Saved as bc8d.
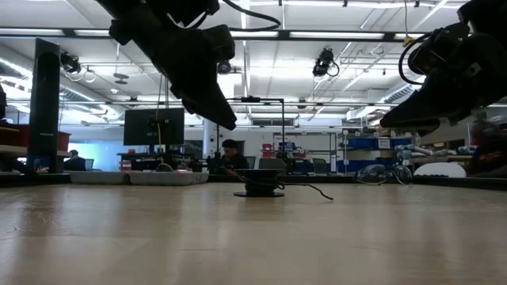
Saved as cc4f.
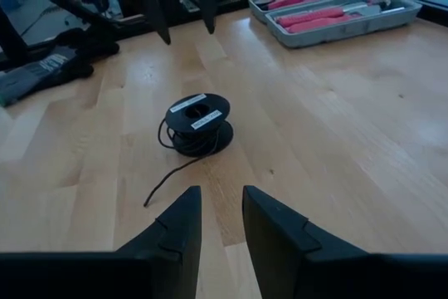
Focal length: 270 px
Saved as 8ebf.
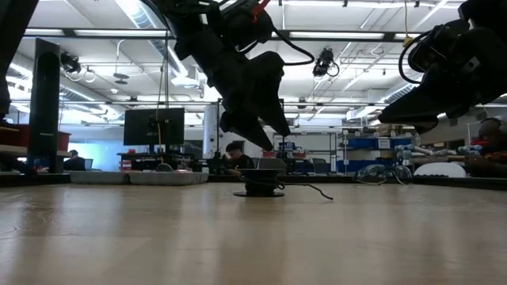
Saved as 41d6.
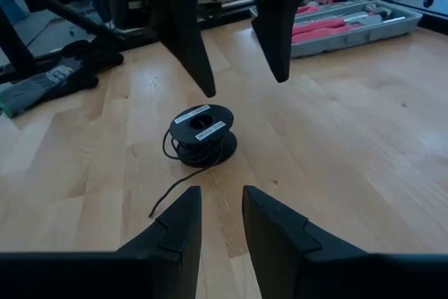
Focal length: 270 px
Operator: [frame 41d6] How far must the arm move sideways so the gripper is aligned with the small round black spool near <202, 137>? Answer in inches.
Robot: Left: 0.2 inches
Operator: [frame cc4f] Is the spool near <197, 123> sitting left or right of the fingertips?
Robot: Left
